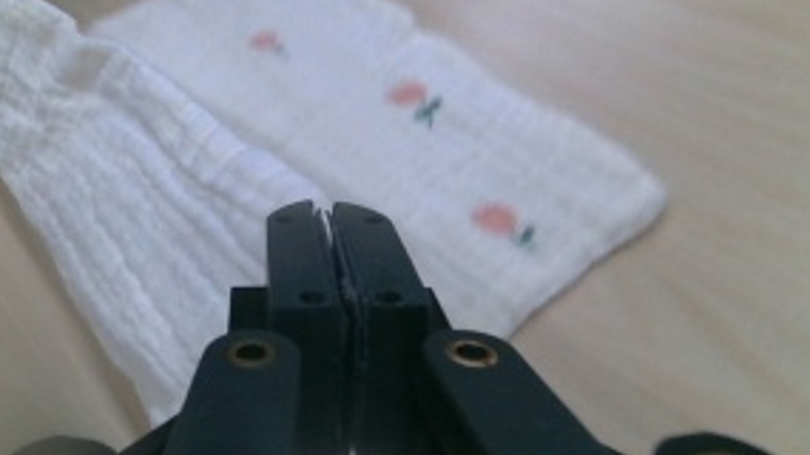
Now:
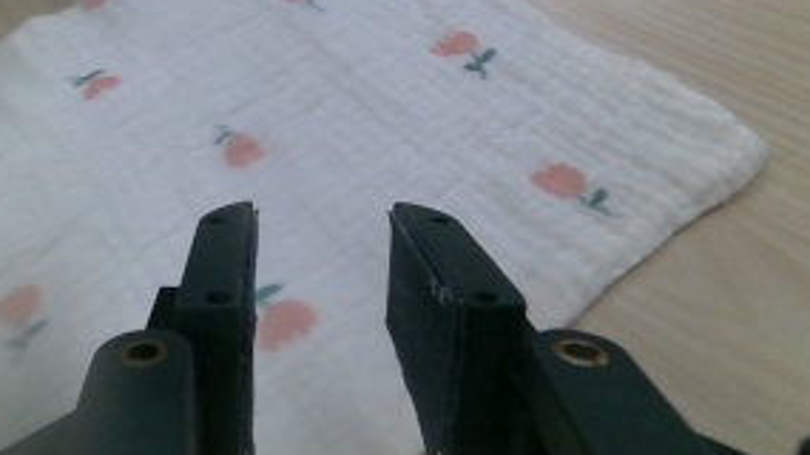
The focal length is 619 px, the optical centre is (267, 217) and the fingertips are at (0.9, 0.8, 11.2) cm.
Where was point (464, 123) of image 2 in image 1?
[413, 165]
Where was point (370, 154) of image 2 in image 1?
[330, 192]
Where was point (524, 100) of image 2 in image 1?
[466, 146]
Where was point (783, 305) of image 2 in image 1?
[677, 329]
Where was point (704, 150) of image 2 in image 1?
[616, 194]
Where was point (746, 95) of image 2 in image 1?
[652, 147]
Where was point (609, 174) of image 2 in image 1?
[537, 214]
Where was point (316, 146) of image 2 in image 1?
[283, 183]
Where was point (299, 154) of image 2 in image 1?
[268, 190]
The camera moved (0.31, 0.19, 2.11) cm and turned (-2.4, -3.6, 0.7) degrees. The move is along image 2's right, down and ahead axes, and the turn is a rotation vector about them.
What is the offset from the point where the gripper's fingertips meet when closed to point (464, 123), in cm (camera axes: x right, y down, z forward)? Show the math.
In image 1: (413, 165)
Lens distortion: small
With the camera's turn undone = (413, 165) rotated by (2.4, 3.6, -0.7) degrees = (455, 136)
Disparity in y = 136 - 123 = 13 px
Pixels from centre = 136 - 217 = -81 px
Depth = (focal length * move down - pixels from centre * move ahead) / disparity = (619 * 0.19 - (-81) * 2.11) / 13 = (117.61 - (-170.91)) / 13 = 288.52 / 13 = 22.2 cm
Right of the camera = (x - centre x) * depth / focal length = (464 - 267) * 22.2 / 619 = 7.1 cm
Down from the camera = (y - centre y) * depth / focal length = (123 - 217) * 22.2 / 619 = -3.4 cm
From the fingertips = (right, down, depth) - fingertips = (7.1, -3.4, 22.2) - (0.9, 0.8, 11.2) = (6.2, -4.2, 11.0) cm
Between the fingers? no
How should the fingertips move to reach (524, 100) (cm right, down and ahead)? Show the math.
In image 1: (466, 146)
Lens distortion: small
With the camera's turn undone = (466, 146) rotated by (2.4, 3.6, -0.7) degrees = (510, 115)
Disparity in y = 115 - 100 = 15 px
Pixels from centre = 115 - 217 = -102 px
Depth = (focal length * move down - pixels from centre * move ahead) / disparity = (619 * 0.19 - (-102) * 2.11) / 15 = (117.61 - (-215.22)) / 15 = 332.83 / 15 = 22.2 cm
Right of the camera = (x - centre x) * depth / focal length = (524 - 267) * 22.2 / 619 = 9.2 cm
Down from the camera = (y - centre y) * depth / focal length = (100 - 217) * 22.2 / 619 = -4.2 cm
From the fingertips = (right, down, depth) - fingertips = (9.2, -4.2, 22.2) - (0.9, 0.8, 11.2) = (8.3, -5.0, 11.0) cm
Between the fingers? no
